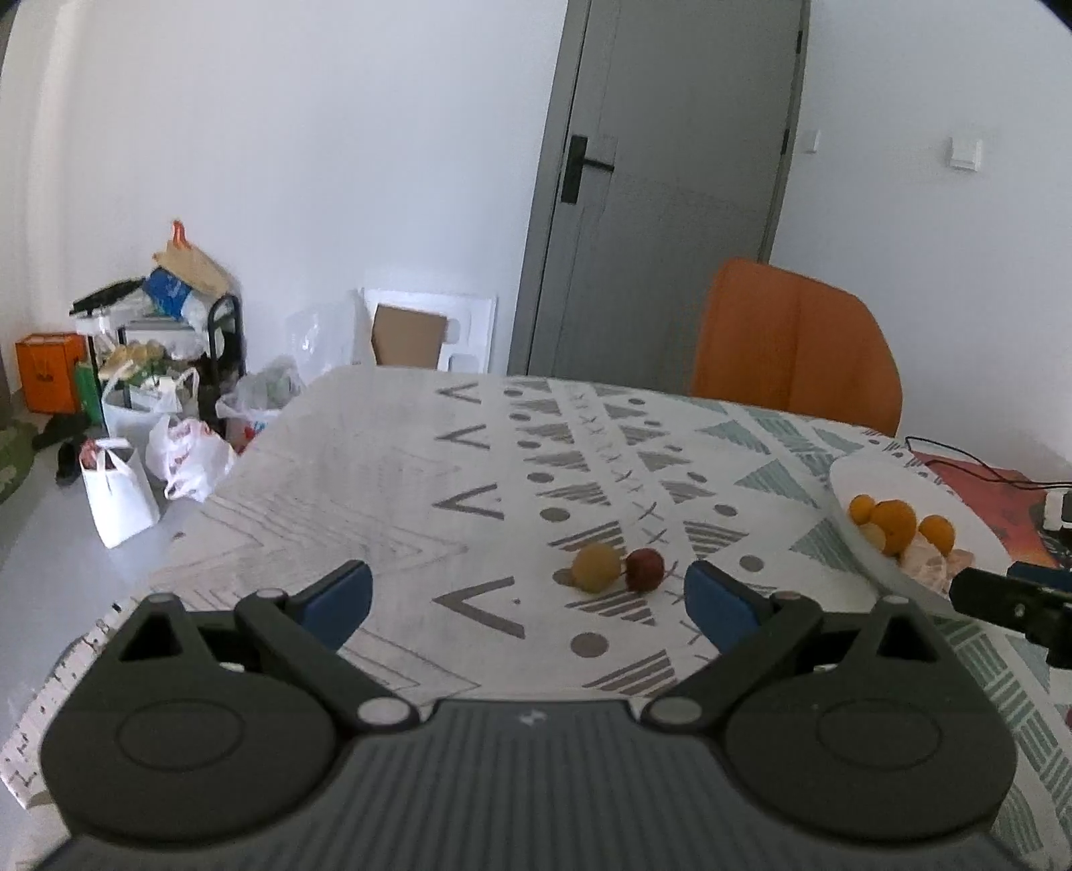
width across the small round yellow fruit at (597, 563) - 2.9 centimetres
